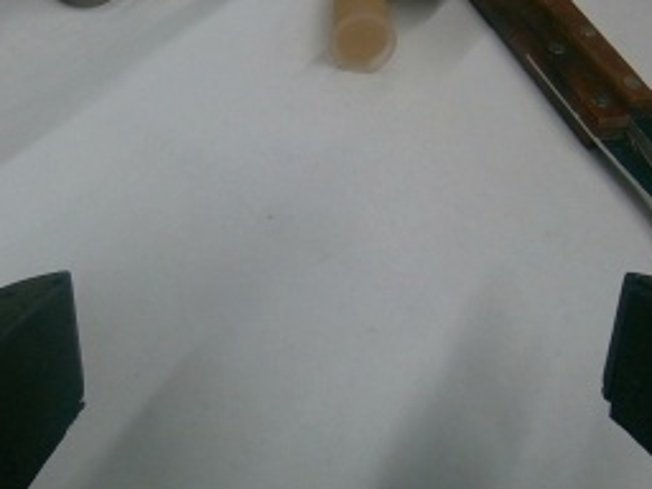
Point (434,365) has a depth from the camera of 12.8 cm.
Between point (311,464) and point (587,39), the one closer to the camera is point (311,464).
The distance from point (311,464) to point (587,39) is 17.2 cm.
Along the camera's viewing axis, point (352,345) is 12.8 cm out.
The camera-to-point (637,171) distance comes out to 17.0 cm.
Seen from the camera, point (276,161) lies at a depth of 15.7 cm.
